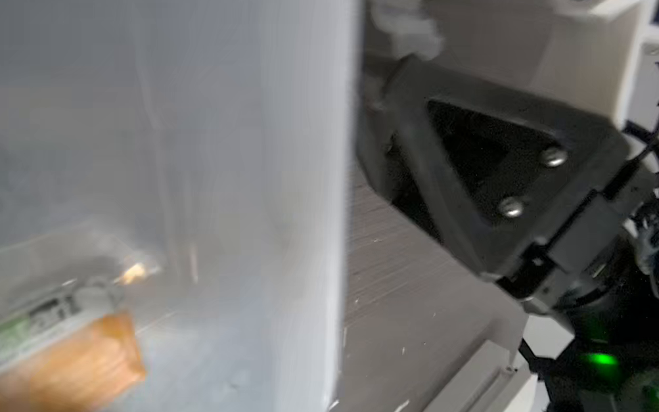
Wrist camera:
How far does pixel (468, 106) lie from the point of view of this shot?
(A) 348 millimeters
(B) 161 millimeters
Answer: B
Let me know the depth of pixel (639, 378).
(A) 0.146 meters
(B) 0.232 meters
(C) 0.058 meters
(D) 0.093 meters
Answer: B
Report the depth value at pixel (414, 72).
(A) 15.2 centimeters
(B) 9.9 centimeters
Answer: A
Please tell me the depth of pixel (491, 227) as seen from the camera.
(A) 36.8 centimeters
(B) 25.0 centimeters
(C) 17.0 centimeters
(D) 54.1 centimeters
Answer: C
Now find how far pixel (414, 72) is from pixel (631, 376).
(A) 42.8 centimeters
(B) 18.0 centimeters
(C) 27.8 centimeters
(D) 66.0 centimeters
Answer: B
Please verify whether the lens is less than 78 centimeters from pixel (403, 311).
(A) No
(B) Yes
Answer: B
